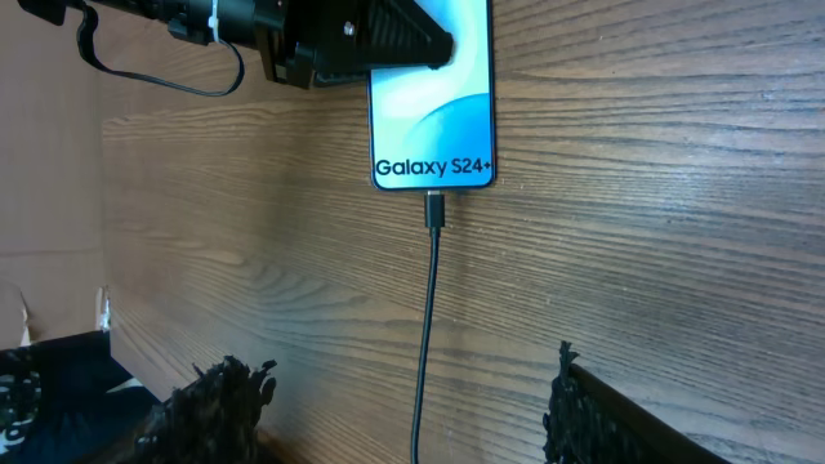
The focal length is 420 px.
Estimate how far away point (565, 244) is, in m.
0.237
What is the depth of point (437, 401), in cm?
30.1
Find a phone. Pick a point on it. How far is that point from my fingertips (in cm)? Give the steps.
Where the fingertips would meet: pixel (407, 383), depth ≈ 9.5 cm
Phone: pixel (431, 103), depth ≈ 25.5 cm
Forward = object depth - fingertip depth = 25.5 - 9.5 = 16.0 cm
Right of the fingertips ≈ 1.4 cm
Down from the fingertips ≈ -11.2 cm
Total distance = √(forward² + right² + down²) = √(16.0² + 1.4² + (-11.2)²) = 19.6 cm
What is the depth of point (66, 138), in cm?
67.9
